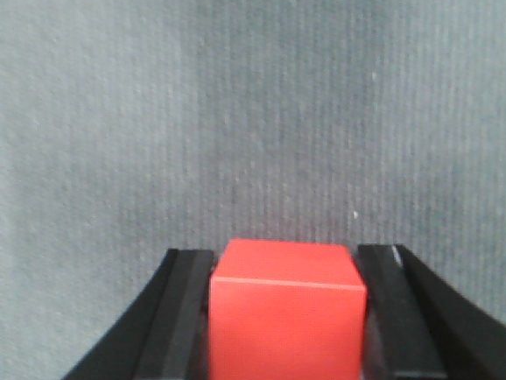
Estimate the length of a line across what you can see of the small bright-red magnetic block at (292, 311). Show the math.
Real span: about 3.4 cm
Edge pixels: (209, 311), (364, 311)
Span in the image = 364 - 209 = 155 px
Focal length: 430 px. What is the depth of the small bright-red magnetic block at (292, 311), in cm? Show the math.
Depth = focal length * real span / span in the image = 430 * 3.4 / 155 = 9.4 cm
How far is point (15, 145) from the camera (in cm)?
12.6
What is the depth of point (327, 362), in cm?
9.6
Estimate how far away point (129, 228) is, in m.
0.128
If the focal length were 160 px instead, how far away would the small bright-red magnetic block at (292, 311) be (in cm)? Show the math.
Depth = focal length * real span / span in the image = 160 * 3.4 / 155 = 3.5 cm
